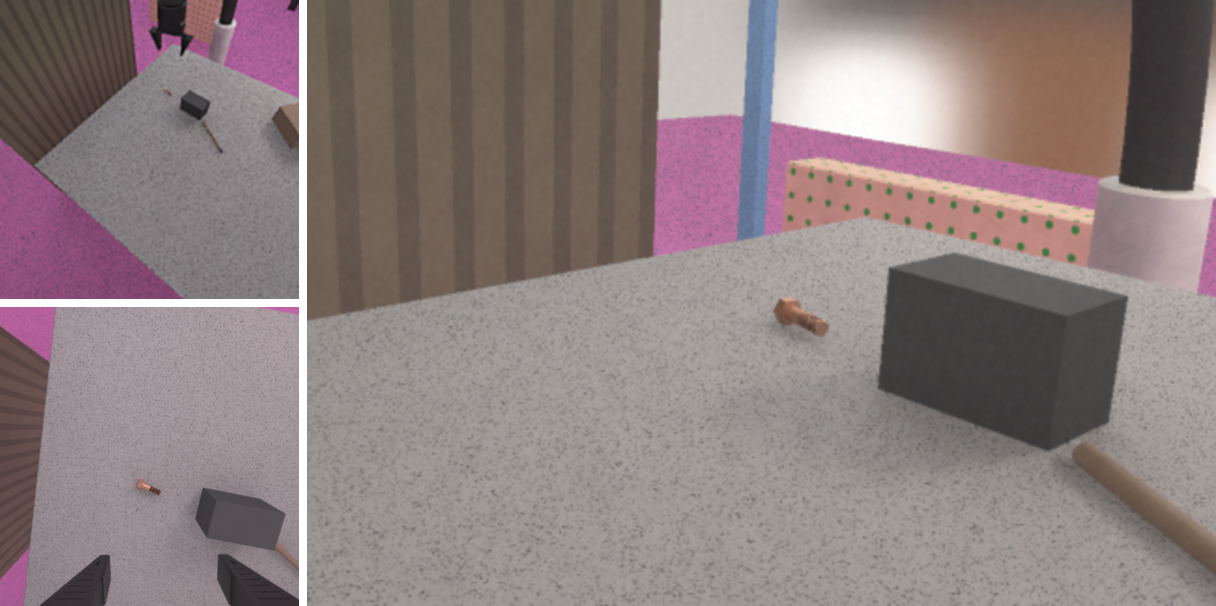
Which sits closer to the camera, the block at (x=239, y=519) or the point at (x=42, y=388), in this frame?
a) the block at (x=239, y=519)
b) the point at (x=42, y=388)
a
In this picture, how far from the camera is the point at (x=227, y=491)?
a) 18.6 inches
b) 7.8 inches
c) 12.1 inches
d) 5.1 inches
c
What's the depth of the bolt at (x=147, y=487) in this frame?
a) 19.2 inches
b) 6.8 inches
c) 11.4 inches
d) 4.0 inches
c
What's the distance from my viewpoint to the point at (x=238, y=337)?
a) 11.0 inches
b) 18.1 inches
a
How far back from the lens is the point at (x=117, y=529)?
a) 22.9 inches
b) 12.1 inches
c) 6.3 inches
b
